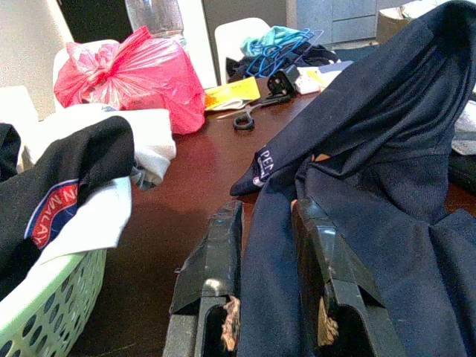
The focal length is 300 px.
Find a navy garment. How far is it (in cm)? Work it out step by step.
Location: (384, 118)
Edges: (240, 179), (447, 179)
Apparent span = 447 - 240 = 207 px
True span ~ 16.3 cm
Distance from the camera = focal length * true span / apparent span = 300 * 16.3 / 207 = 23.6 cm
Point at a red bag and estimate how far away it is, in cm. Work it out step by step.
Location: (144, 72)
Edges: (69, 58), (202, 89)
Apparent span = sqrt((202 - 69)**2 + (89 - 58)**2) = 137 px
True span ~ 18.8 cm
Distance from the camera = focal length * true span / apparent span = 300 * 18.8 / 137 = 41.2 cm
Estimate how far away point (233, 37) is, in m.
1.141
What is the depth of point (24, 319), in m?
0.099
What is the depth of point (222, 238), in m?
0.079
